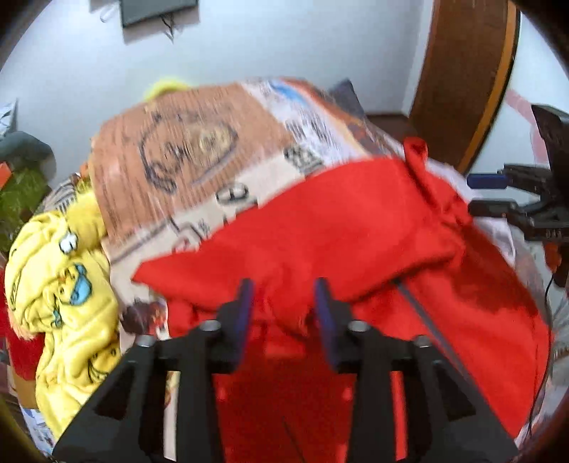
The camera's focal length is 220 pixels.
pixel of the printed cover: 185,150
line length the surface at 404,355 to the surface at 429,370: 1.4 cm
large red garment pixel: 341,228
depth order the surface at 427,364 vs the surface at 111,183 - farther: the surface at 111,183
